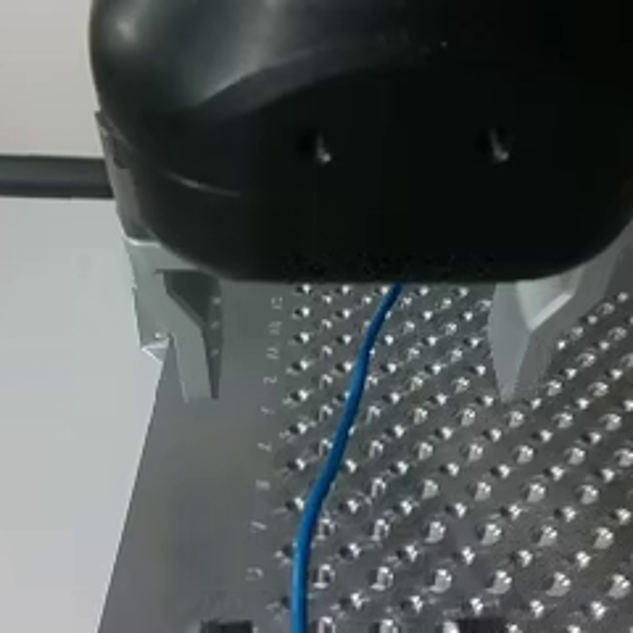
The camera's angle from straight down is 54 deg.
